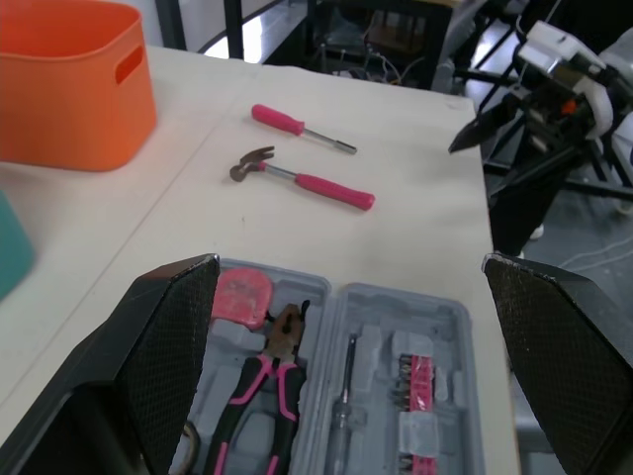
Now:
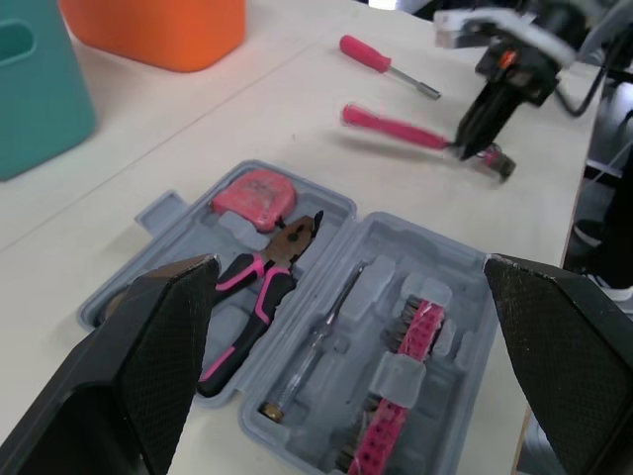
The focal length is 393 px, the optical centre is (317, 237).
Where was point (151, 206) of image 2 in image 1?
hidden
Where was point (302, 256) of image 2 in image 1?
[301, 346]
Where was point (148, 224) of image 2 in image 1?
hidden
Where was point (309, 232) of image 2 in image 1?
[298, 319]
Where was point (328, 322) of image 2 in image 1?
[345, 400]
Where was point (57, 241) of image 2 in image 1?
hidden
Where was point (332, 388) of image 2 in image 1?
[370, 461]
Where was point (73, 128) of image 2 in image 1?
[15, 267]
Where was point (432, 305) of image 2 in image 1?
[422, 358]
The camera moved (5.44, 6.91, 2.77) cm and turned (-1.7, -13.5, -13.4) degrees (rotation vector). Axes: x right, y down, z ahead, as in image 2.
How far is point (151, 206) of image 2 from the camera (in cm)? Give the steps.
Match in image 1: hidden, so can't triangulate
Estimated depth: about 30.0 cm
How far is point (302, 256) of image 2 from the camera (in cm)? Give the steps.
Match in image 1: (301, 346)
Lens distortion: small
Corrected for the turn = (301, 346) rotated by (1.7, 13.5, 13.4) degrees = (370, 339)
Parallax in y = 339 - 256 = 83 px
Pixels from centre = 339 - 237 = 102 px
Depth = (focal length * move down - pixels from centre * move ahead) / parallax = (393 * 6.91 - 102 * 2.77) / 83 = (2715.63 - 282.54) / 83 = 2433.09 / 83 = 29.3 cm
